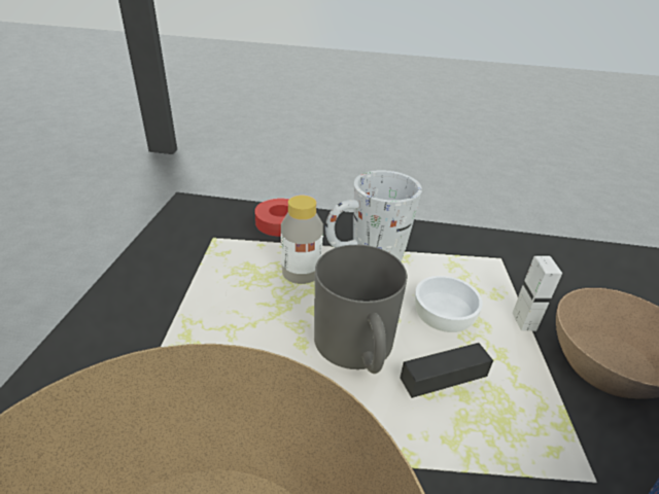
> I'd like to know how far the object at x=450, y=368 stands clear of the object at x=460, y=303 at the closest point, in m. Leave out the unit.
0.032
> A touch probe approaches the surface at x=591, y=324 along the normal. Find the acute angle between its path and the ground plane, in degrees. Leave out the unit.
36
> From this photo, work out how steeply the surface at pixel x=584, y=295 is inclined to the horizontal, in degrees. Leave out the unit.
77
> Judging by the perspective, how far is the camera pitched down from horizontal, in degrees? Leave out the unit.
35
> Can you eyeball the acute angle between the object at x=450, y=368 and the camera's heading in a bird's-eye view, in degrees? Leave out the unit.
69
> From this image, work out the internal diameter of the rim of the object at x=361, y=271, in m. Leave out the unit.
0.080
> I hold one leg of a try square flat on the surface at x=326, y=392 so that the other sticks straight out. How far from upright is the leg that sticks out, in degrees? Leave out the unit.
87
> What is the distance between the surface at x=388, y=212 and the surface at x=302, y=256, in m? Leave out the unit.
0.106
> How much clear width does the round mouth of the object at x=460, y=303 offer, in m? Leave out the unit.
0.063
